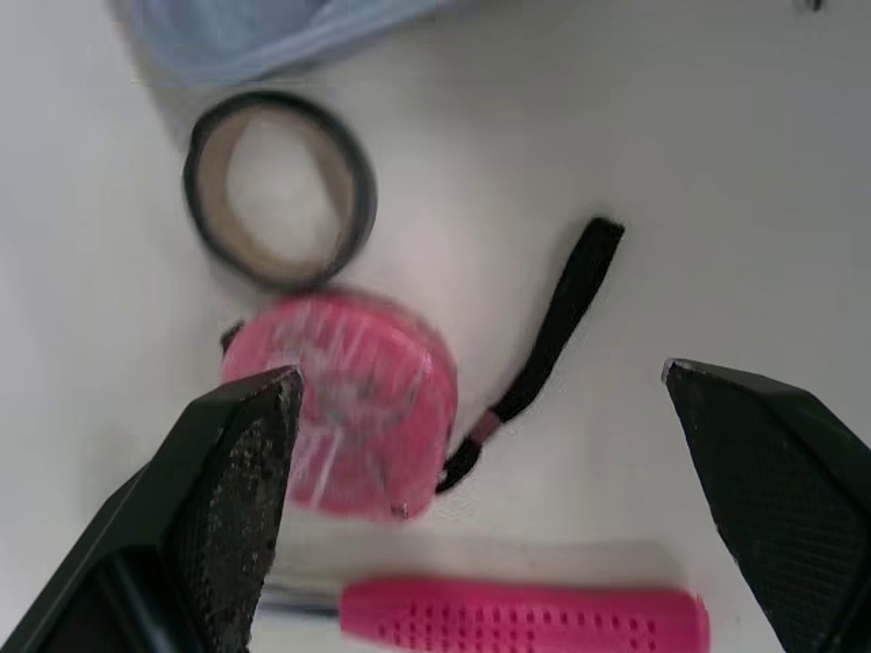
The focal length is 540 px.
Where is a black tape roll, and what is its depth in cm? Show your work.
Pixel: (343, 163)
Opposite edges: (204, 115), (348, 259)
Size in the image = sqrt((348 - 204)^2 + (259 - 115)^2) = 204 px
Real size: about 4.2 cm
Distance from the camera = focal length * real size / size in the image = 540 * 4.2 / 204 = 11.1 cm
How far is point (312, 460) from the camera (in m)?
0.12
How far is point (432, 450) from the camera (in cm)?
11.9
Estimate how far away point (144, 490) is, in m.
0.06
